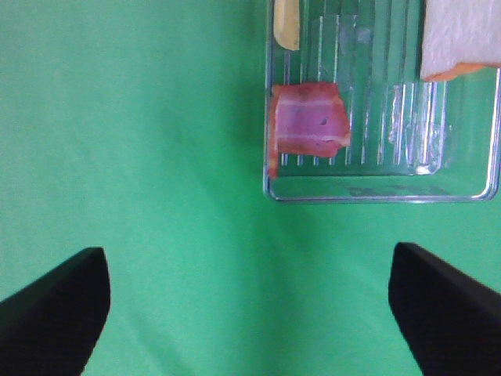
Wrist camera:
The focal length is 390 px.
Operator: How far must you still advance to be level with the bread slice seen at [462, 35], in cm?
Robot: 13 centimeters
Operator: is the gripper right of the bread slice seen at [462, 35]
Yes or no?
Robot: no
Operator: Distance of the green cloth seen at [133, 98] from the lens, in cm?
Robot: 25 centimeters
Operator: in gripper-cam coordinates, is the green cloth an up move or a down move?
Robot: up
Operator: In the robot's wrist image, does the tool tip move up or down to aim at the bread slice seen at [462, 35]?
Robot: up
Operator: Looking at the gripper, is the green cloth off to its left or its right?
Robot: left
